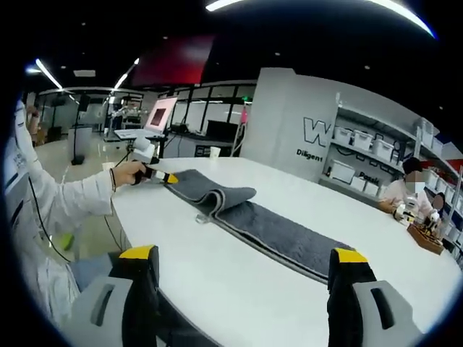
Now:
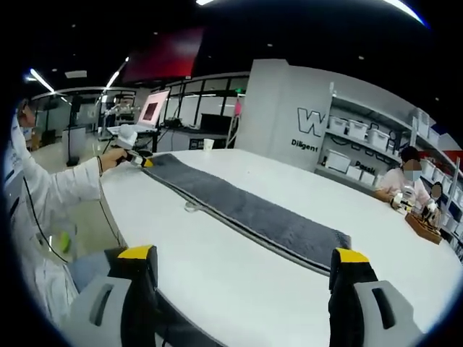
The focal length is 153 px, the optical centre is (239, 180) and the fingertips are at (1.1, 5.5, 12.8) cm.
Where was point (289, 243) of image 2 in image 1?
[298, 256]
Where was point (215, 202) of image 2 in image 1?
[226, 214]
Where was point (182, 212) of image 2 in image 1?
[193, 224]
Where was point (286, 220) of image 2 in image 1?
[294, 233]
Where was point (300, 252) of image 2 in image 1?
[309, 265]
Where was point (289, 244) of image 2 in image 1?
[299, 258]
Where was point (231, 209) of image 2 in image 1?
[242, 221]
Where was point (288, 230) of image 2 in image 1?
[297, 243]
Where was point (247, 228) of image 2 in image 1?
[258, 241]
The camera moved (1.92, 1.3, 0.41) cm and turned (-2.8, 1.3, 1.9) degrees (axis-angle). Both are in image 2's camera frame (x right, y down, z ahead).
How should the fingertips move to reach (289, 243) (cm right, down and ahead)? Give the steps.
Match in image 1: (298, 256)
Lens distortion: too large to triangulate
Depth by eye ≈ 28.5 cm
Right of the camera ≈ 10.2 cm
Down from the camera ≈ 13.0 cm
From the fingertips = (right, down, depth) - fingertips = (10.2, 13.0, 28.5) - (1.1, 5.5, 12.8) = (9.1, 7.5, 15.7) cm
Would closing now pinch that exact spot? no
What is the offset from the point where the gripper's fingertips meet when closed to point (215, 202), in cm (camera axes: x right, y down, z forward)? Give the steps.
Match in image 1: (226, 214)
Lens distortion: small
Corrected for the turn = (226, 214) rotated by (2.8, -1.3, -1.9) degrees = (224, 207)
Parallax in x = 224 - 215 = 9 px, too small to triangulate
Depth by eye ≈ 37.8 cm
Right of the camera = (x - centre x) × depth / focal length = (215 - 239) × 37.8 / 153 = -5.9 cm
Down from the camera = (y - centre y) × depth / focal length = (202 - 180) × 37.8 / 153 = 5.4 cm
From the fingertips = (right, down, depth) - fingertips = (-5.9, 5.4, 37.8) - (1.1, 5.5, 12.8) = (-7.0, -0.1, 25.0) cm
Would closing now pinch that exact spot? no
